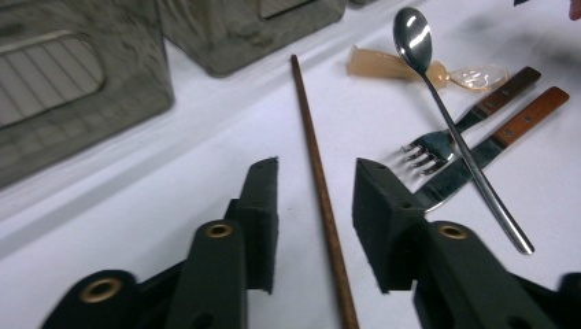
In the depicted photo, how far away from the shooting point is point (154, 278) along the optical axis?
0.063 meters

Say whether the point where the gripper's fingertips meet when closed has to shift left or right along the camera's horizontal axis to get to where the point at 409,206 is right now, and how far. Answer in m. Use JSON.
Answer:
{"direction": "right", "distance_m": 0.020}

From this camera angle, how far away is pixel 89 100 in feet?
0.452

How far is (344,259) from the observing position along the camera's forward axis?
5.78 inches

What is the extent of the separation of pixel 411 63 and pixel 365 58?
34mm

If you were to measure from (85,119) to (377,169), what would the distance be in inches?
5.44

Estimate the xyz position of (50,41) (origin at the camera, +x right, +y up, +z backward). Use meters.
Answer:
(-0.090, 0.046, -0.110)

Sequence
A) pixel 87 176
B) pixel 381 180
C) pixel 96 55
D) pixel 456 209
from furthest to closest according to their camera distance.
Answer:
pixel 456 209, pixel 87 176, pixel 96 55, pixel 381 180

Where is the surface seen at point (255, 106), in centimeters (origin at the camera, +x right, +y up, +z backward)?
(-2.3, 3.8, -19.5)

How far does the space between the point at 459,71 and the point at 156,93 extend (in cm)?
22.9

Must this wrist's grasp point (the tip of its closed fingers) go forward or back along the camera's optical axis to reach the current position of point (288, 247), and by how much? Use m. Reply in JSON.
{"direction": "forward", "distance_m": 0.032}

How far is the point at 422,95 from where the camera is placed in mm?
230

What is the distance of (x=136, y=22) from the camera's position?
12.9cm

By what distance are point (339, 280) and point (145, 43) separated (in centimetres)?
14.4

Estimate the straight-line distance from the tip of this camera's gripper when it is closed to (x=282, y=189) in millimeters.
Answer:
52

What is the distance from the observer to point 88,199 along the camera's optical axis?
143mm

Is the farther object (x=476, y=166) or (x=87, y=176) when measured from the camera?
(x=476, y=166)

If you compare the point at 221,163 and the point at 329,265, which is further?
the point at 221,163

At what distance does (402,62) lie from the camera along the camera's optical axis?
22.3 cm

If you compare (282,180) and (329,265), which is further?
(282,180)

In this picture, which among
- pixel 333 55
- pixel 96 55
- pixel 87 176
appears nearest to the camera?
pixel 96 55

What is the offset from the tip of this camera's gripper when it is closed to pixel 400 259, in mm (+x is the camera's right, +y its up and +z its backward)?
(19, -17, 38)

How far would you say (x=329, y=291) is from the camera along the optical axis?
137 mm

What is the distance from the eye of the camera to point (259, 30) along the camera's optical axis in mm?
199

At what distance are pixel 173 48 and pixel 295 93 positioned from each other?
9.4 centimetres

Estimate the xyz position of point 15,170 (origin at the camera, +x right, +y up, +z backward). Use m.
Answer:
(-0.126, -0.003, -0.136)

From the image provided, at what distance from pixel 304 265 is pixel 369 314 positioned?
36 mm
